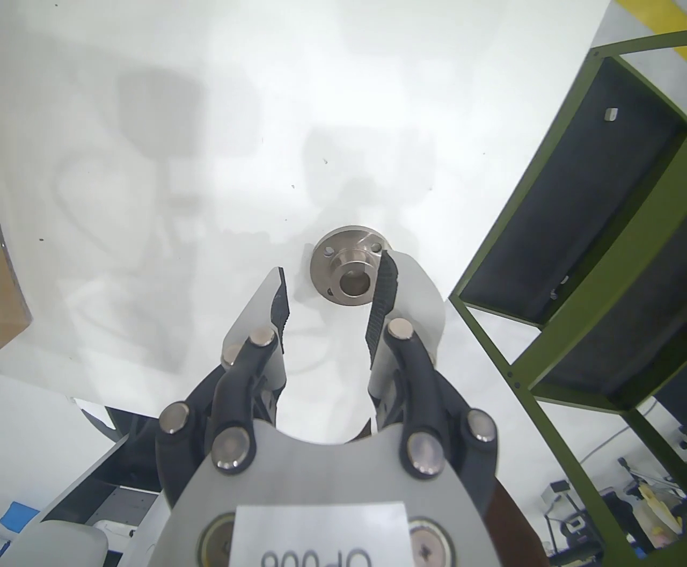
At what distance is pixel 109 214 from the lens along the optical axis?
0.154 m

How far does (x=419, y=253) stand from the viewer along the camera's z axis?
16.4 cm

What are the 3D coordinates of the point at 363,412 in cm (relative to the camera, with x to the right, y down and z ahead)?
(2.7, 13.5, 25.1)

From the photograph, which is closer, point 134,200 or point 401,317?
point 401,317

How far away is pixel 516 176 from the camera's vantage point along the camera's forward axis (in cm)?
14.0

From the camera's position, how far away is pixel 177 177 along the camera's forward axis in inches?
5.62

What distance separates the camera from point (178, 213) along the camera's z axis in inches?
6.03

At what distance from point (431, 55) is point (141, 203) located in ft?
0.578

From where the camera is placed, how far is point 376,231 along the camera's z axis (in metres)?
0.157

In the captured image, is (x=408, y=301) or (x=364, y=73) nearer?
(x=408, y=301)

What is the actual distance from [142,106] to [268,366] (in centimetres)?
14.6

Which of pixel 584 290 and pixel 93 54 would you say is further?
pixel 584 290

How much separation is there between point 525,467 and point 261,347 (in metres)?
2.246

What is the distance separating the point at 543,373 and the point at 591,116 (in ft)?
1.948

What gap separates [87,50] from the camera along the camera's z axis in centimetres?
11.0

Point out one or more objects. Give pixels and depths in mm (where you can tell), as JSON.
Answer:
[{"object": "green rack", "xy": [563, 242], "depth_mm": 682}, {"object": "metal flange", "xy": [349, 273]}]

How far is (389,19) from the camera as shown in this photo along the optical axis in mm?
107

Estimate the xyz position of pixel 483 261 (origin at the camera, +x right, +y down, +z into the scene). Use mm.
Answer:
(421, -39, 711)
